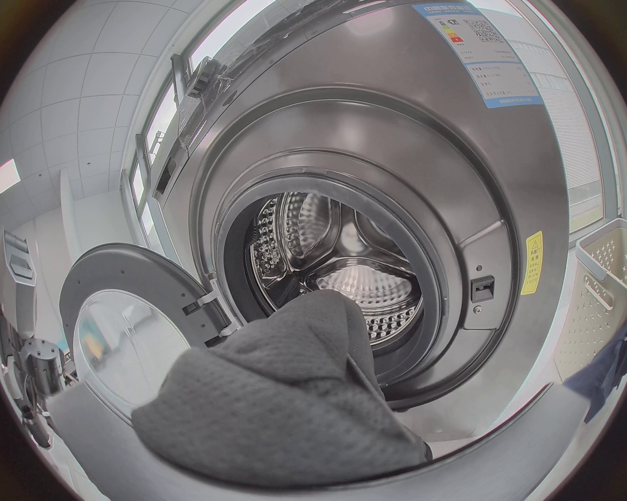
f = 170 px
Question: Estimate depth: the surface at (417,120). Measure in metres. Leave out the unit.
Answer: 0.089

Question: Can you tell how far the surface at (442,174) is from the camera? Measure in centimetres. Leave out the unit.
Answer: 9.8

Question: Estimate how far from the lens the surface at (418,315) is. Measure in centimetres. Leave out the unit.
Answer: 20.1

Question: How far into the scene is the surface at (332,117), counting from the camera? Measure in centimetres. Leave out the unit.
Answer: 11.4

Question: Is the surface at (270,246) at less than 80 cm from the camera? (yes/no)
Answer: yes

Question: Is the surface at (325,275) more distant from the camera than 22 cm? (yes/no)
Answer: yes

